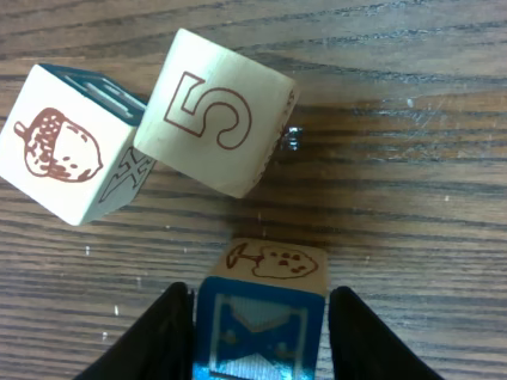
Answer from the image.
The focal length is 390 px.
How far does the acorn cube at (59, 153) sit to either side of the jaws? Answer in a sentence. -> Lining my fingers up with the acorn cube at (59, 153) takes a sideways move of 0.052 m to the left.
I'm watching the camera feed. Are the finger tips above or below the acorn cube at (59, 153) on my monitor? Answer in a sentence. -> The finger tips appear below the acorn cube at (59, 153) in the photo.
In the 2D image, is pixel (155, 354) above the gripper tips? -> No.
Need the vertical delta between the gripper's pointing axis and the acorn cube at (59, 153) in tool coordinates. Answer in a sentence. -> In the wrist view, the vertical jog that puts the tool tip in line with the acorn cube at (59, 153) is 0.034 m up.
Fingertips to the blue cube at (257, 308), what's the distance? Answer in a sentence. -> Measured at the fingertips, my distance to the blue cube at (257, 308) is 0.011 m.
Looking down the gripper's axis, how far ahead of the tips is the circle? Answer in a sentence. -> The forward distance from the fingertips along the tool axis to the circle is 0.009 m.
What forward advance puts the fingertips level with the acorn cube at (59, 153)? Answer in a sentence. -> Along the gripper's pointing direction, the acorn cube at (59, 153) lies ahead of the fingertips by 0.015 m.
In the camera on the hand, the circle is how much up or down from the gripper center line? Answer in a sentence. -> The up/down move of the end effector in its own frame that lines it up with the circle is 0.005 m up.
